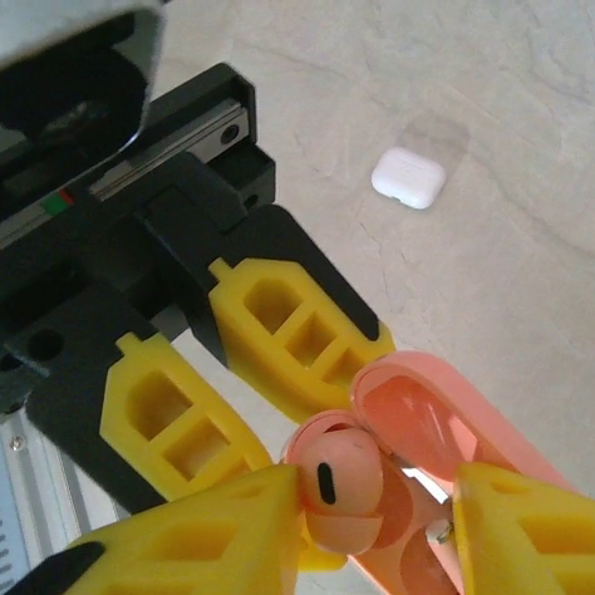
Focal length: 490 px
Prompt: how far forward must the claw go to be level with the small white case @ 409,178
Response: 35.0 centimetres

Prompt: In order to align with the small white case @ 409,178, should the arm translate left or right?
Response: Right

